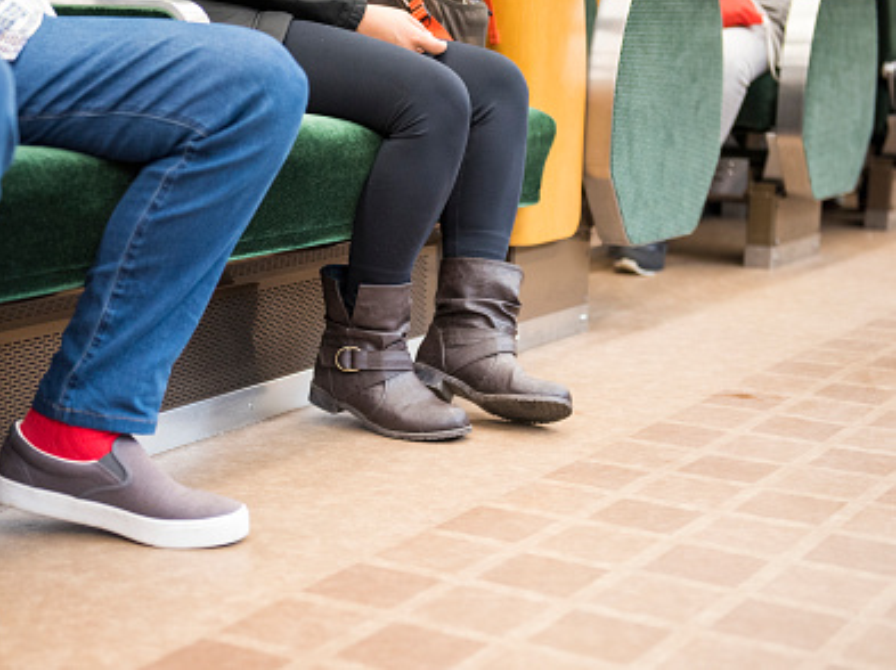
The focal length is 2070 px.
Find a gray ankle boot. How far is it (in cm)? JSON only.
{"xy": [377, 365], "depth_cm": 246.9}
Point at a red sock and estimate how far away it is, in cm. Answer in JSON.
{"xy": [64, 438], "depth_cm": 208.4}
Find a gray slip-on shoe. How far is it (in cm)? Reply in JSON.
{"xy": [117, 495], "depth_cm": 209.4}
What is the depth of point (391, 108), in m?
2.430
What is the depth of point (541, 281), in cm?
309.2
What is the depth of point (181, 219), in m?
2.053
